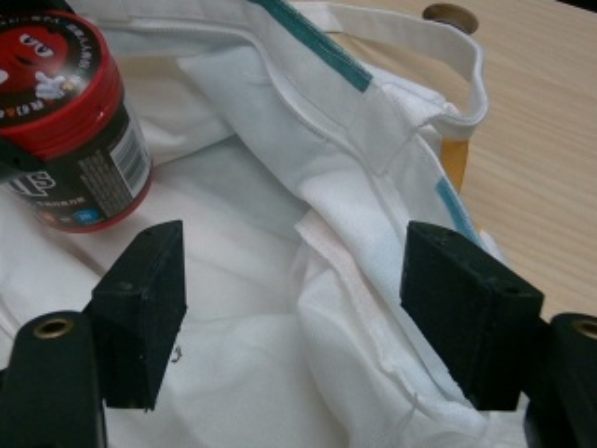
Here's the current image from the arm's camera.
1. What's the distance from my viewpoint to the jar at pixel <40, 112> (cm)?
13
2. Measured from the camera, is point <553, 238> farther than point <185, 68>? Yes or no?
Yes.
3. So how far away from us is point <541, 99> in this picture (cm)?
34
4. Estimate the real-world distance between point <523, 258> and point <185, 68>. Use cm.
23
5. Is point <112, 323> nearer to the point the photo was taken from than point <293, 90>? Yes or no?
Yes.
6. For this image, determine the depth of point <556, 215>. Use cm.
28
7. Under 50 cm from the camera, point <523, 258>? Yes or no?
Yes.
